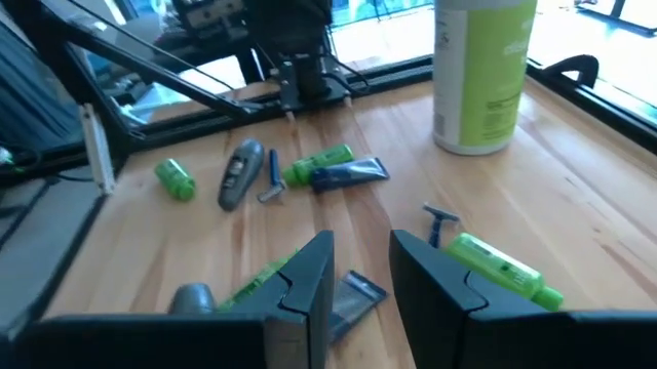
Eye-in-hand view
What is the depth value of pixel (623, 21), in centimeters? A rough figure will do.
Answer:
244cm
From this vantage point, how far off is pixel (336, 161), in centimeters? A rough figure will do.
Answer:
45cm
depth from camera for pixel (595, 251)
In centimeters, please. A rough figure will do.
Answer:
31cm
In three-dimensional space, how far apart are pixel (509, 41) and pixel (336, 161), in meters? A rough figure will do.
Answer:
0.24m
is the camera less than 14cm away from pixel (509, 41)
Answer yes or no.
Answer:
no
